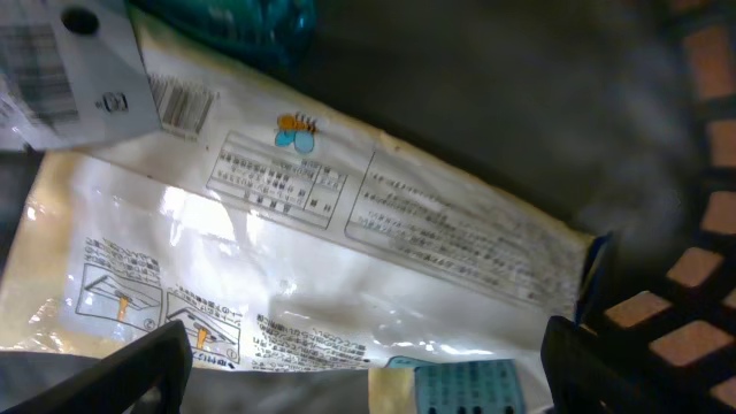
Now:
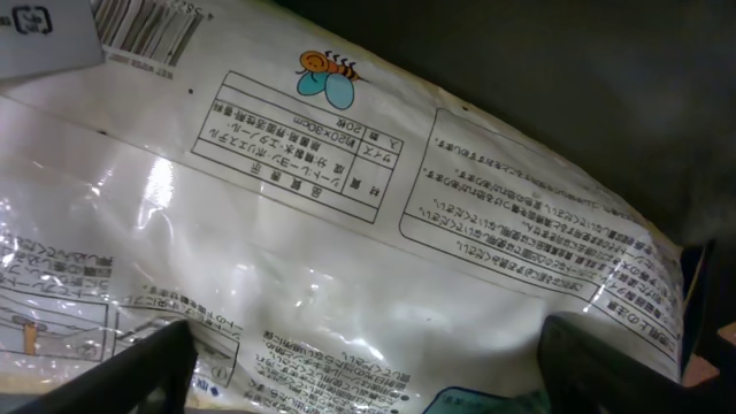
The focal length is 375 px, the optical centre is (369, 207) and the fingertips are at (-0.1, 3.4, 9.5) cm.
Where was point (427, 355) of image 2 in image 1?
[376, 330]
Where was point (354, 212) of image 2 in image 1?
[313, 221]
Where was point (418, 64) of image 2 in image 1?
[372, 112]
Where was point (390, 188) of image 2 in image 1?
[338, 204]
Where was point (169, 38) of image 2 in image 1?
[194, 114]
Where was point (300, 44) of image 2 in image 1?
[278, 109]
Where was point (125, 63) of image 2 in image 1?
[167, 133]
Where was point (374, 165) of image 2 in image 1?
[326, 189]
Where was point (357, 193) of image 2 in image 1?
[315, 209]
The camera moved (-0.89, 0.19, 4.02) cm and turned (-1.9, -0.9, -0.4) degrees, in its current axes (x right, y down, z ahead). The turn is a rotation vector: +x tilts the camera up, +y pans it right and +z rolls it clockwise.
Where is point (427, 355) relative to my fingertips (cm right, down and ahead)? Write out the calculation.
Match in image 1: (376, 330)
Lens distortion: small
Without the rotation = (376, 330) rotated by (1.9, 0.9, 0.4) degrees = (381, 316)
Disparity in x = 381 − 427 = -46 px
Pixels from centre = 381 − 369 = 12 px
Depth = (focal length × move right − pixels from centre × move ahead) ÷ disparity = (375 × (-0.89) − 12 × 4.02) ÷ (-46) = (-333.75 − 48.24) ÷ (-46) = -381.99 ÷ (-46) = 8.3 cm
Right of the camera = (x − centre x) × depth ÷ focal length = (427 − 369) × 8.3 ÷ 375 = 1.3 cm
Down from the camera = (y − centre y) × depth ÷ focal length = (355 − 207) × 8.3 ÷ 375 = 3.3 cm
Offset = (right, down, depth) − fingertips = (1.3, 3.3, 8.3) − (-0.1, 3.4, 9.5) = (1.4, -0.1, -1.2) cm
Would closing now pinch that exact spot? yes
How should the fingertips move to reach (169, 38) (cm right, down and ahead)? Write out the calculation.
Match in image 1: (194, 114)
Lens distortion: small
Without the rotation = (194, 114) rotated by (1.9, 0.9, 0.4) degrees = (200, 100)
Disparity in y = 100 − 38 = 62 px
Pixels from centre = 100 − 207 = -107 px
Depth = (focal length × move down − pixels from centre × move ahead) ÷ disparity = (375 × 0.19 − (-107) × 4.02) ÷ 62 = (71.25 − (-430.14)) ÷ 62 = 501.39 ÷ 62 = 8.1 cm
Right of the camera = (x − centre x) × depth ÷ focal length = (169 − 369) × 8.1 ÷ 375 = -4.3 cm
Down from the camera = (y − centre y) × depth ÷ focal length = (38 − 207) × 8.1 ÷ 375 = -3.7 cm
Offset = (right, down, depth) − fingertips = (-4.3, -3.7, 8.1) − (-0.1, 3.4, 9.5) = (-4.2, -7.1, -1.4) cm
Would closing now pinch that exact spot? no
